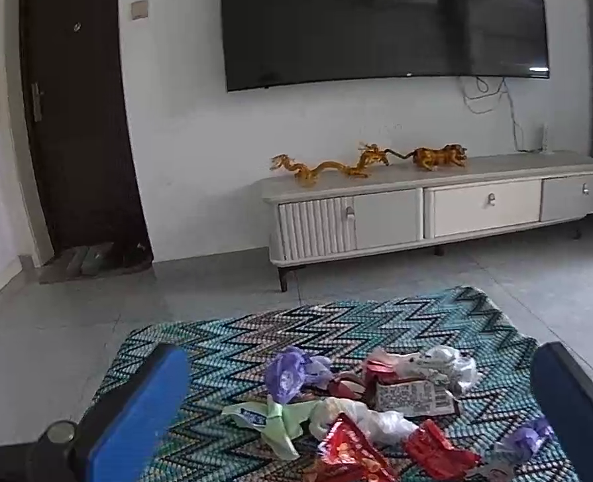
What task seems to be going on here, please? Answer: Picking up crumpled wrappers and bags
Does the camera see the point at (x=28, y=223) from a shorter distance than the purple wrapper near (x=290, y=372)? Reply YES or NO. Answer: NO.
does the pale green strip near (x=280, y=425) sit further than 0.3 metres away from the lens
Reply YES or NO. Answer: YES.
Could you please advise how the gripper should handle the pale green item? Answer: Pinch it gently by its bunched middle and lift it slowly, since it looks thin and flexible.
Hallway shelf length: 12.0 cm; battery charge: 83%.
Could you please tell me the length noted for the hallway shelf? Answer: The hallway shelf's length is noted as 12.0 cm.
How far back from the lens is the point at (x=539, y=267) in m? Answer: The point at (x=539, y=267) sits about 1.55 metres away.
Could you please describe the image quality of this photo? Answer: The image is somewhat soft and grainy, with fairly dim indoor lighting.
